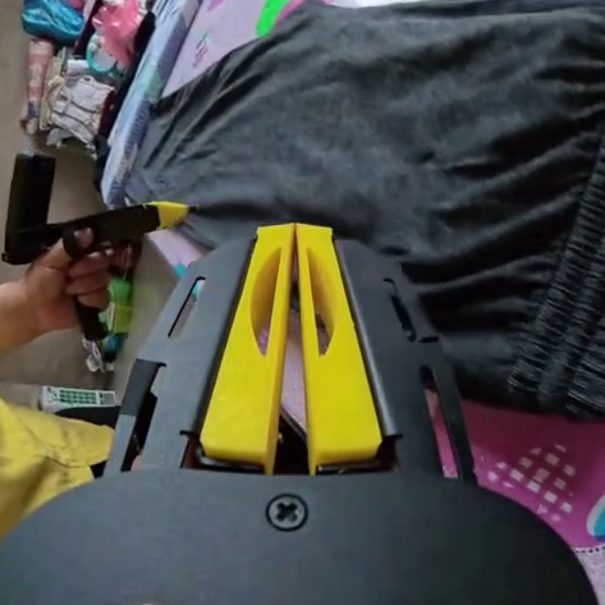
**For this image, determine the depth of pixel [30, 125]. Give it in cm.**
215.8 cm.

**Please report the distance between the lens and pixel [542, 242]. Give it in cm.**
16.6 cm.

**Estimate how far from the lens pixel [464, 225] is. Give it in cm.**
20.8 cm.

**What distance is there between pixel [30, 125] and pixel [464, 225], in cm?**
329.5 cm.

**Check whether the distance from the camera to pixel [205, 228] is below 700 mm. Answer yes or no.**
Yes.

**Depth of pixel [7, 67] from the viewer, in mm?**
2060 mm.

